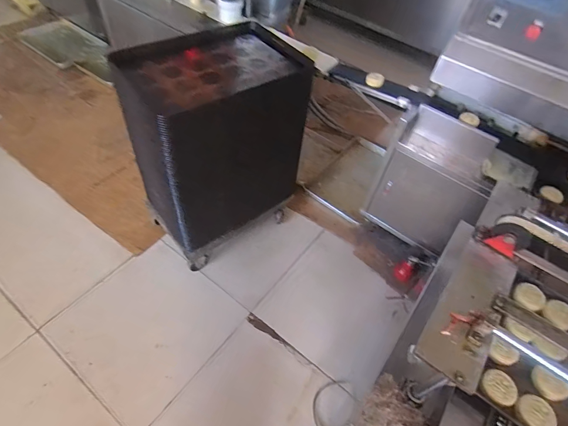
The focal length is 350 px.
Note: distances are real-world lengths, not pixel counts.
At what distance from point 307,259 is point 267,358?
0.493 m

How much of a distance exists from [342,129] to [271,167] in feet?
3.020

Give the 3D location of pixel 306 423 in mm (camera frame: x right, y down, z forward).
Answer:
(83, 770, 1275)

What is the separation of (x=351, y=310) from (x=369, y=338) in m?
0.147

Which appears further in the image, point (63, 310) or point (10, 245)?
point (10, 245)

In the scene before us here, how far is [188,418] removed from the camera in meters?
1.297

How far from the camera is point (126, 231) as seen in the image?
1.721 meters

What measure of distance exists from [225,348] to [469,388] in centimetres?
104.7

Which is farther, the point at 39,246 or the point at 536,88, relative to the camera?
the point at 39,246

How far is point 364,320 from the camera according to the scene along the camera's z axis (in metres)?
1.558

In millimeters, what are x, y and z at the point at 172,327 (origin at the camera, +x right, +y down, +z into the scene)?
(-467, 479, 1455)

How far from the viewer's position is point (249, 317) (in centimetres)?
149.6

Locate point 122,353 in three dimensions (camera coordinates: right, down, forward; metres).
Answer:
(-0.638, 0.557, 1.379)

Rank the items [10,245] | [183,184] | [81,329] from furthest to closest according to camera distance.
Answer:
[10,245]
[81,329]
[183,184]

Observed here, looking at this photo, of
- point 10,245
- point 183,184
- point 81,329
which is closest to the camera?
point 183,184

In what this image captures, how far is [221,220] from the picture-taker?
1495 millimetres

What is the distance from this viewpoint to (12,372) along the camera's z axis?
4.256ft

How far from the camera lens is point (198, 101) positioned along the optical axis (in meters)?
1.110

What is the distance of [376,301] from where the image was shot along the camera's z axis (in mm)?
1600

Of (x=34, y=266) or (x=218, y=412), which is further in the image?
(x=34, y=266)

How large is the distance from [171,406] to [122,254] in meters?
0.704

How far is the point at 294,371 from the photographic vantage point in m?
1.410

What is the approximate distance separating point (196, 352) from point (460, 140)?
133.1 centimetres
